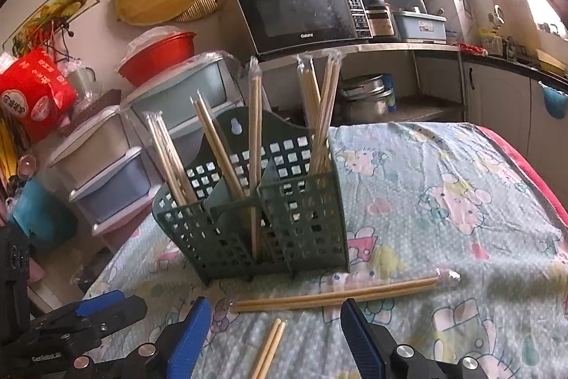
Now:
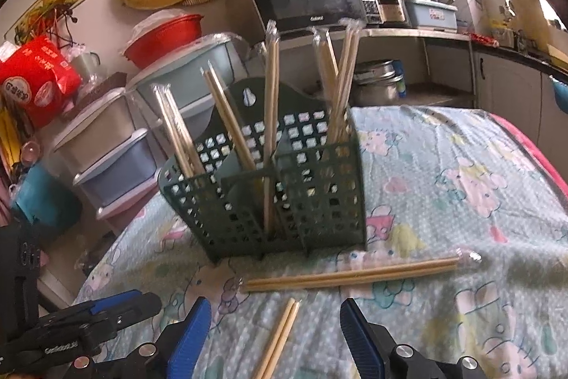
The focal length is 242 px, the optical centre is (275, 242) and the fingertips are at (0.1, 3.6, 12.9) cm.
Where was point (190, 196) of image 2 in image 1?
[183, 222]
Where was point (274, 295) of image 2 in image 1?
[262, 315]
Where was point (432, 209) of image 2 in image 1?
[414, 229]
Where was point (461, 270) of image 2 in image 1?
[440, 289]
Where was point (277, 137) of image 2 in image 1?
[263, 165]
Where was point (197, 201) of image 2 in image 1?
[189, 227]
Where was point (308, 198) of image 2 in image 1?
[291, 225]
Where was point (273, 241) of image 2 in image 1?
[261, 264]
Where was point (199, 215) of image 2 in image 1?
[191, 239]
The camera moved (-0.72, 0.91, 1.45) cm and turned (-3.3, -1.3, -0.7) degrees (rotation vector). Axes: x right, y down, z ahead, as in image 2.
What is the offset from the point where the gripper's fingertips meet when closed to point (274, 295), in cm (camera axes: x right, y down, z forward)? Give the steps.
Match in image 1: (262, 315)
Lens distortion: small
With the camera's turn undone = (262, 315) rotated by (3.3, 1.3, 0.7) degrees = (267, 300)
Parallax in x = 267 − 274 = -7 px, too small to triangulate
Estimated depth ≈ 21.1 cm
Right of the camera = (x − centre x) × depth / focal length = (274 − 275) × 21.1 / 242 = -0.1 cm
Down from the camera = (y − centre y) × depth / focal length = (295 − 242) × 21.1 / 242 = 4.6 cm
Offset = (right, down, depth) − fingertips = (-0.1, 4.6, 21.1) − (0.1, 3.6, 12.9) = (-0.2, 1.0, 8.2) cm
Between the fingers? no
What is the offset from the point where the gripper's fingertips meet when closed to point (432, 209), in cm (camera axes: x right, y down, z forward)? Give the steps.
Match in image 1: (414, 229)
Lens distortion: too large to triangulate
Estimated depth ≈ 21.7 cm
Right of the camera ≈ 16.7 cm
Down from the camera ≈ -3.5 cm
Offset = (right, down, depth) − fingertips = (16.7, -3.5, 21.7) − (0.1, 3.6, 12.9) = (16.6, -7.1, 8.8) cm
Between the fingers? no
